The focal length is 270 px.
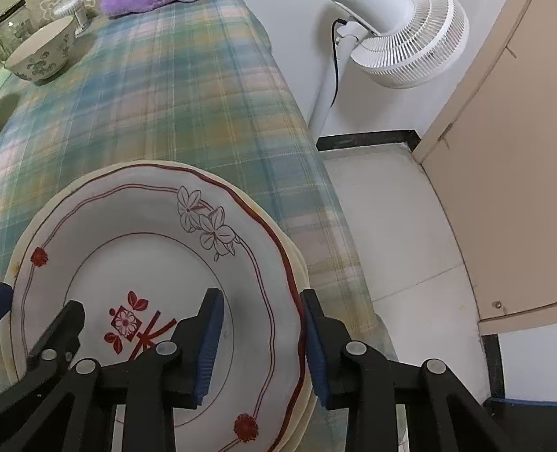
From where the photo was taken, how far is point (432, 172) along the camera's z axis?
1063 mm

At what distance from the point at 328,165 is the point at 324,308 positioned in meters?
0.976

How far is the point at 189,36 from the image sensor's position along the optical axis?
277 millimetres

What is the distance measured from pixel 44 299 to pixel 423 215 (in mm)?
1194

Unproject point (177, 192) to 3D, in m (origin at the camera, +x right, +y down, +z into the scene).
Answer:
(-0.050, -0.017, 0.128)

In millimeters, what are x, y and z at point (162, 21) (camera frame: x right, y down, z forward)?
(-170, -315, 298)

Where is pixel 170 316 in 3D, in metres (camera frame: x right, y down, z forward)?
(-0.055, 0.046, 0.126)

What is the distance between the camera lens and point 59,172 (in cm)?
18.9

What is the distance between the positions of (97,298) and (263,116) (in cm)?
19.1

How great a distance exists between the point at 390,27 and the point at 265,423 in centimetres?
57.1

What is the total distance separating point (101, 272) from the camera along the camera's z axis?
130 mm

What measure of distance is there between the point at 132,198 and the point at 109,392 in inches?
3.98

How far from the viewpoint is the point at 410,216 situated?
3.372 ft

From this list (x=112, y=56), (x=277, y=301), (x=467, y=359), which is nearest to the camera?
(x=277, y=301)

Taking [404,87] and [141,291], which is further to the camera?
[404,87]

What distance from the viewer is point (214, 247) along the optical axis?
4.97 inches

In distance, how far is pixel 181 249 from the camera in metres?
0.135

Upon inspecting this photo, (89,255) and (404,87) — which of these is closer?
(89,255)

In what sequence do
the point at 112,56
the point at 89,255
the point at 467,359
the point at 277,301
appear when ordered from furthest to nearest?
the point at 467,359 > the point at 112,56 > the point at 89,255 > the point at 277,301

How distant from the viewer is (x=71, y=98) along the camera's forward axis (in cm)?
22.8

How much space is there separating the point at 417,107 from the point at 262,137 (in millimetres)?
995

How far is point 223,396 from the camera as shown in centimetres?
10.5

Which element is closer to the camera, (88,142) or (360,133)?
(88,142)
